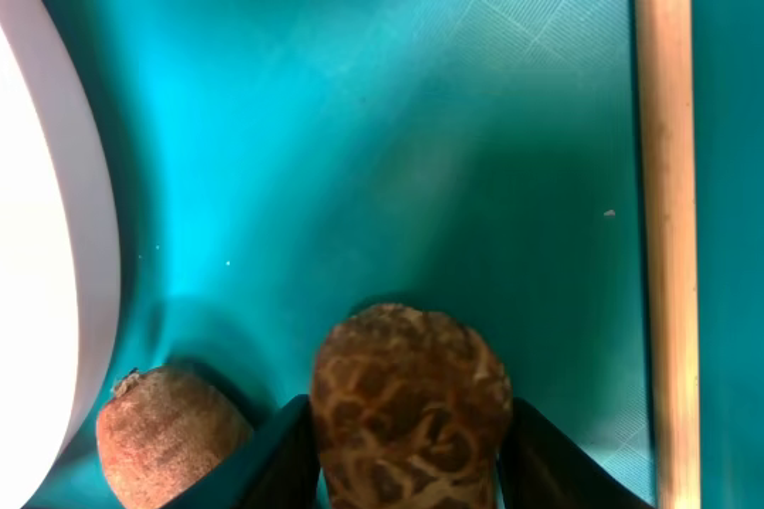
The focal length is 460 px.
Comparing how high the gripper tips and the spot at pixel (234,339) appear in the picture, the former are lower.
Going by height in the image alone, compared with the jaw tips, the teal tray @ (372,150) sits higher.
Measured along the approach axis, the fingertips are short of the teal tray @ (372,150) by 0.017 metres.
